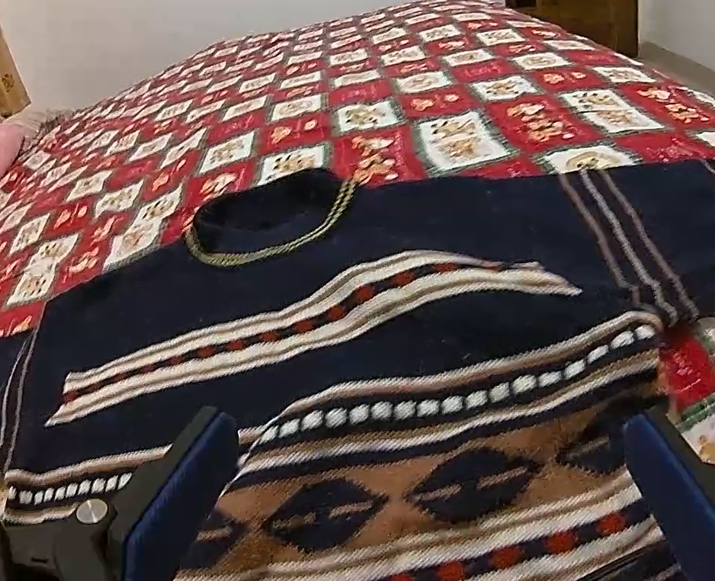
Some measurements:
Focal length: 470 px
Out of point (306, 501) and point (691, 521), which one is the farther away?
Point (306, 501).
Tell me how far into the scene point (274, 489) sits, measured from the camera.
226mm from the camera.
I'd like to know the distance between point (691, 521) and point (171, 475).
It comes to 108mm.
